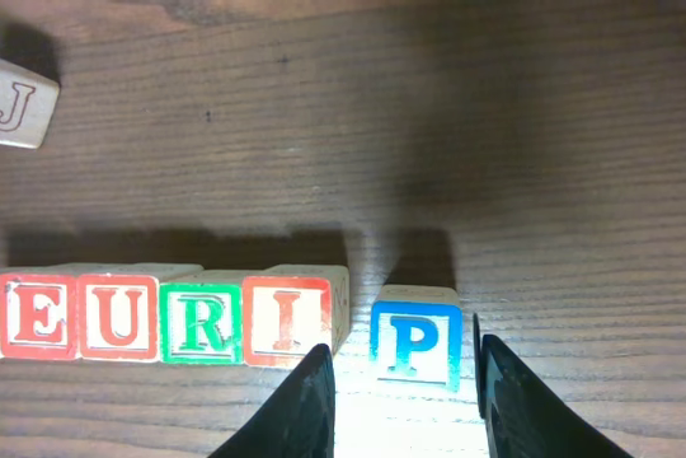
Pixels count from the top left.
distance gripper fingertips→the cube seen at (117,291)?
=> Approximately 10.7 cm
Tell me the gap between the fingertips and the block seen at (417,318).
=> Approximately 3.8 cm
